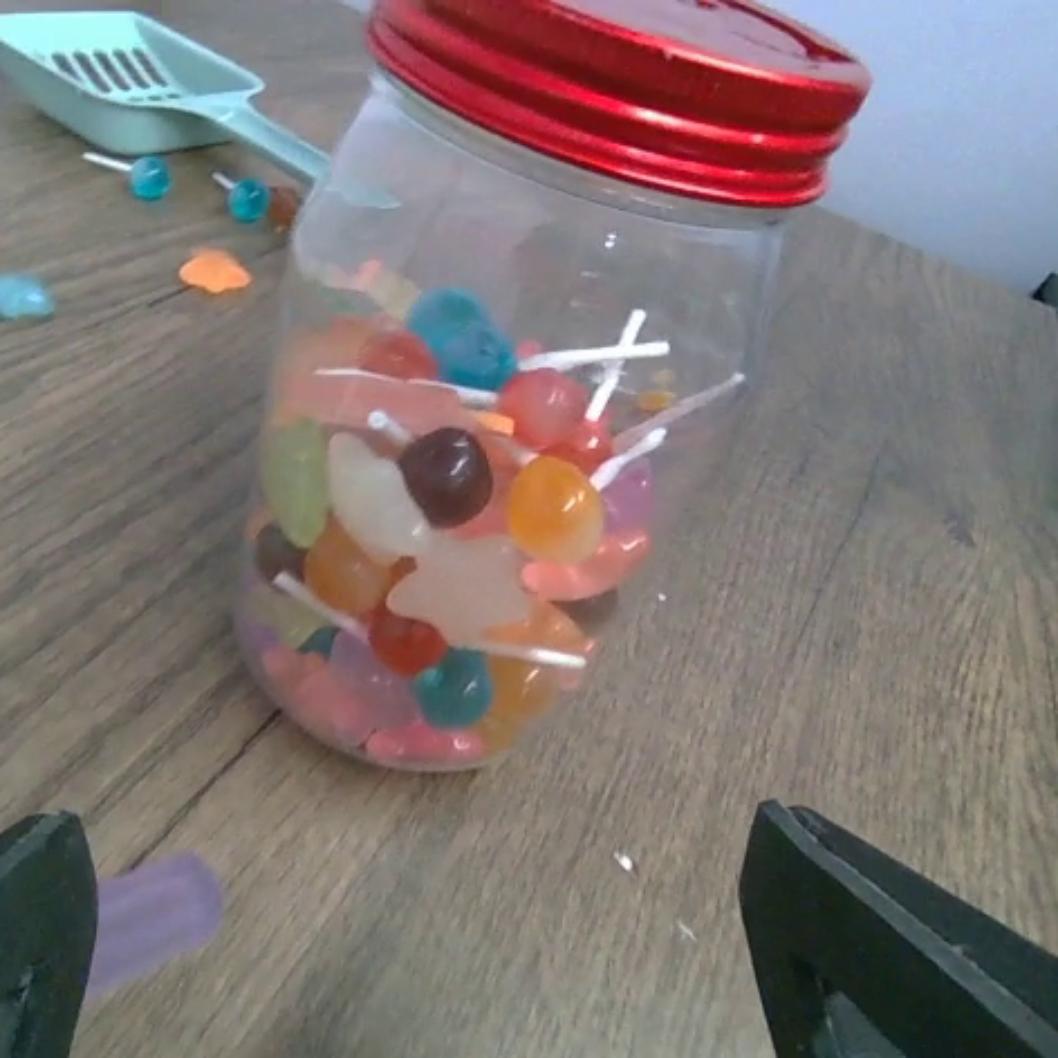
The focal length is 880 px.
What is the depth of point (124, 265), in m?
0.289
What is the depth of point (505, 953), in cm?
15.0
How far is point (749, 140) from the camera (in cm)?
10.4
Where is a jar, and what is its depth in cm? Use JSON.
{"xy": [534, 245], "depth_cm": 11.2}
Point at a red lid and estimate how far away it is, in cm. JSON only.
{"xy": [700, 99], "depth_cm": 9.9}
